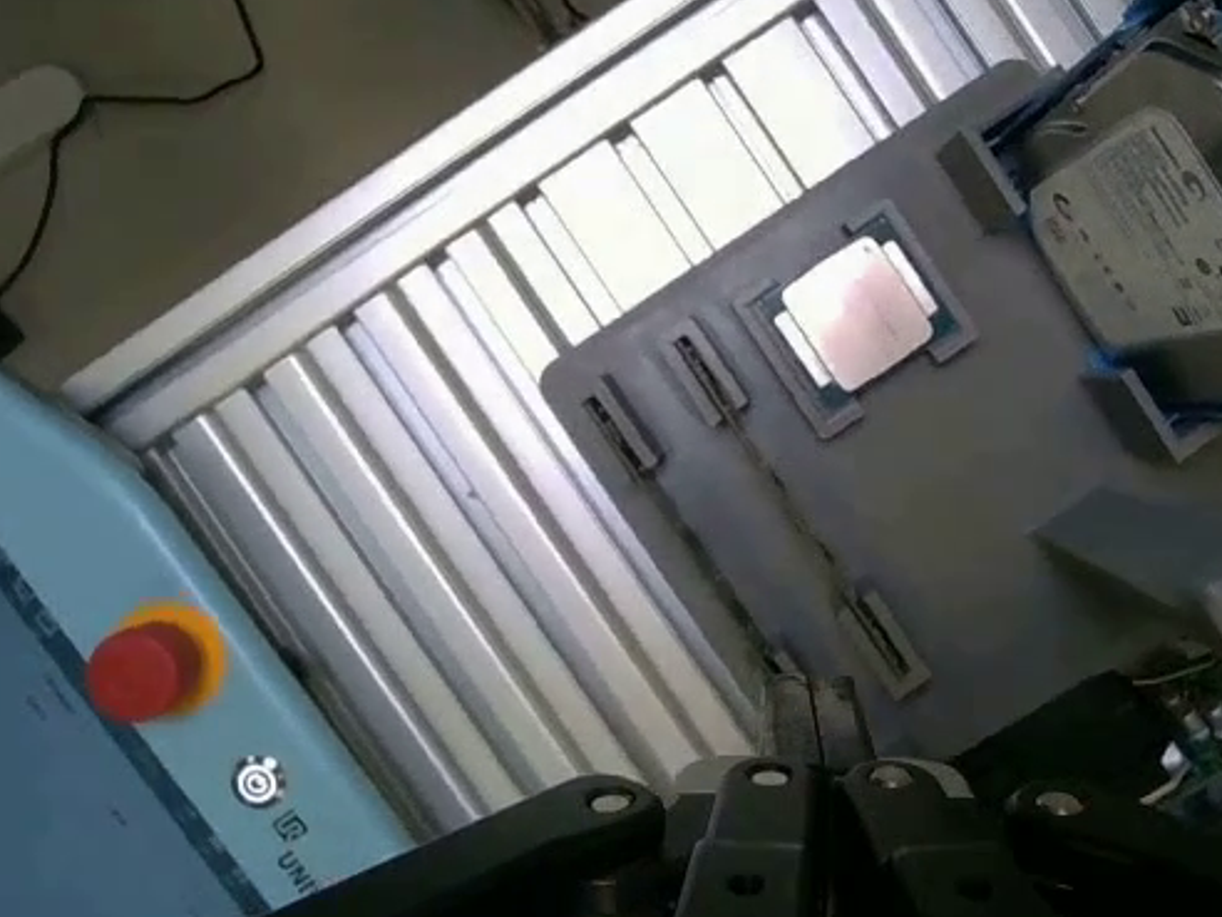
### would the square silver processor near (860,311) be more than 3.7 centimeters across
Yep.

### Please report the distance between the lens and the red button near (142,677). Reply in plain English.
I'd estimate 29 centimeters.

